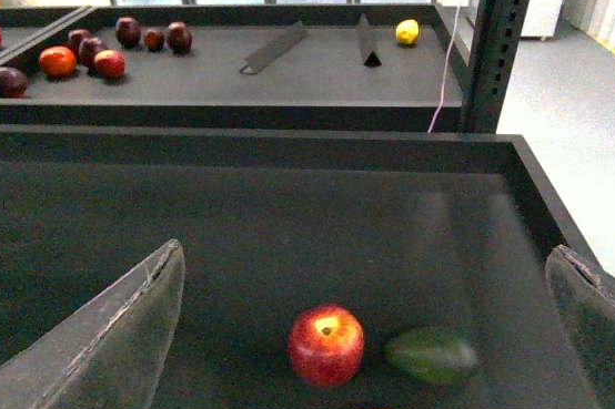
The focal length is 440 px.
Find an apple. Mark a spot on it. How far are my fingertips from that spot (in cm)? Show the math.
Where the fingertips would meet: at (363, 259), depth ≈ 10.0 cm
Apple: at (325, 344), depth ≈ 44.8 cm
Forward = object depth − fingertip depth = 44.8 − 10.0 = 34.8 cm
Right of the fingertips ≈ -1.1 cm
Down from the fingertips ≈ 16.5 cm
Straight-line distance = √(forward² + right² + down²) = √(34.8² + (-1.1)² + 16.5²) = 38.5 cm
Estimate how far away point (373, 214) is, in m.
0.72
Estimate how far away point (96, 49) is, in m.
1.19
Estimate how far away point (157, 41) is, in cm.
133.1
